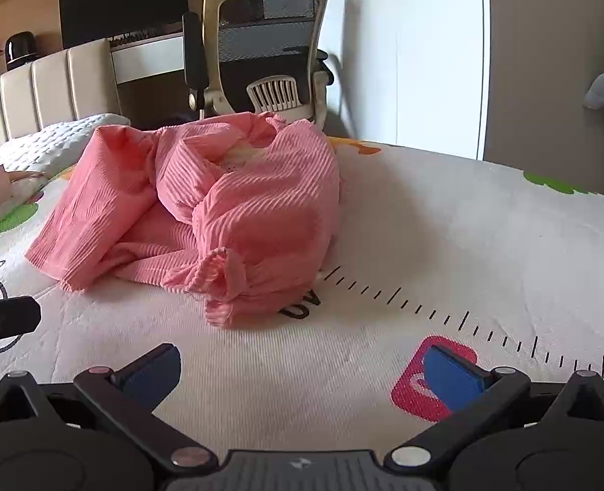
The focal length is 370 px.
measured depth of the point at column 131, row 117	162.3 centimetres
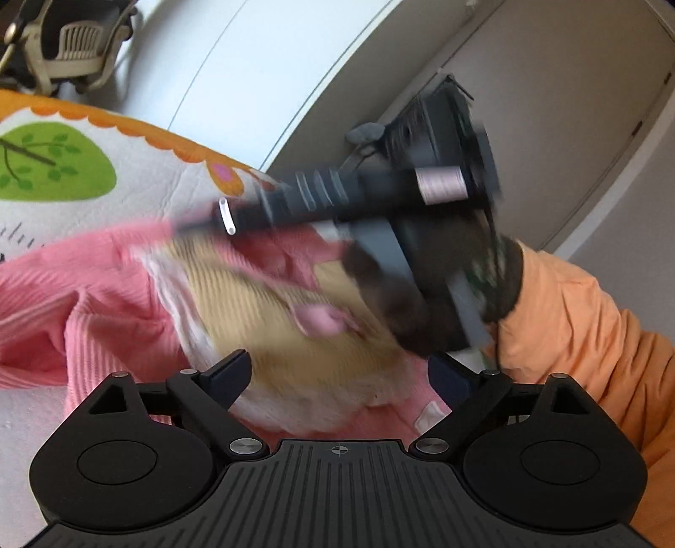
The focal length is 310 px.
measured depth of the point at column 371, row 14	54.4 centimetres
